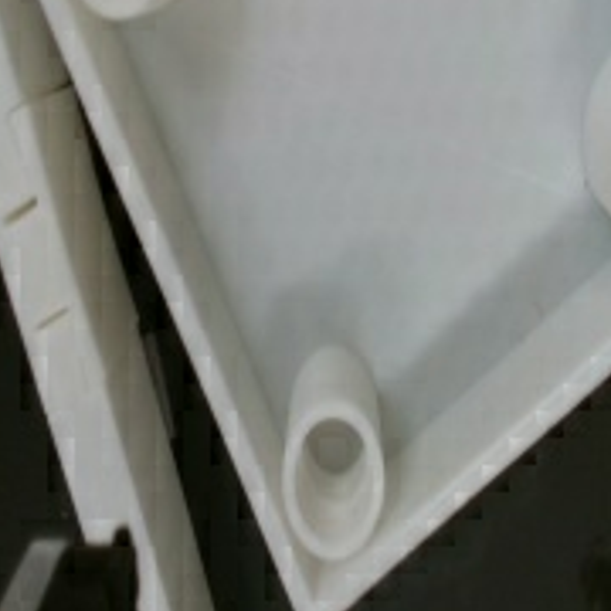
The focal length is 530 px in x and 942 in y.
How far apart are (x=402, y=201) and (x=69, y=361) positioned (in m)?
0.11

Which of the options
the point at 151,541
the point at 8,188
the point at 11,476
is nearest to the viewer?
the point at 8,188

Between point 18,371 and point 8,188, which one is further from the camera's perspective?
point 18,371

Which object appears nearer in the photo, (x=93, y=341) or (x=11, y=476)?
(x=93, y=341)

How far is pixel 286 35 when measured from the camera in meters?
0.17

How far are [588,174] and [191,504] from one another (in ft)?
0.50

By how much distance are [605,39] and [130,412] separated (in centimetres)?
16.4

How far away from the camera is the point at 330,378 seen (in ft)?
0.56

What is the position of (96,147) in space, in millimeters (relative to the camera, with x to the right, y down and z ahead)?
(-69, -29, 181)

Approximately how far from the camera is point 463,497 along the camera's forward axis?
0.538 feet

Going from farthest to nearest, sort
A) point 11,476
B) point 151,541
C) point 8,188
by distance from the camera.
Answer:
1. point 11,476
2. point 151,541
3. point 8,188

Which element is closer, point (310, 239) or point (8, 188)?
point (8, 188)

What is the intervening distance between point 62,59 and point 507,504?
176 millimetres

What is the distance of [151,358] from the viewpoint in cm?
19.2

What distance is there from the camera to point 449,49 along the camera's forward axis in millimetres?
166

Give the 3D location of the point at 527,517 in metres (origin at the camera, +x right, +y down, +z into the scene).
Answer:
(0.083, 0.045, 0.198)

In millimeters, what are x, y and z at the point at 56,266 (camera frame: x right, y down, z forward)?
(-72, -6, 159)

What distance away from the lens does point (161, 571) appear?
17.9 centimetres

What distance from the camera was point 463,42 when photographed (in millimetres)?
166

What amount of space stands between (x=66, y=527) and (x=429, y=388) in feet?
0.45

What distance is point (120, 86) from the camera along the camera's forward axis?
15.8 cm

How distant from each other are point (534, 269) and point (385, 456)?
62mm

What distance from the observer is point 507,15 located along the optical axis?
0.16 meters
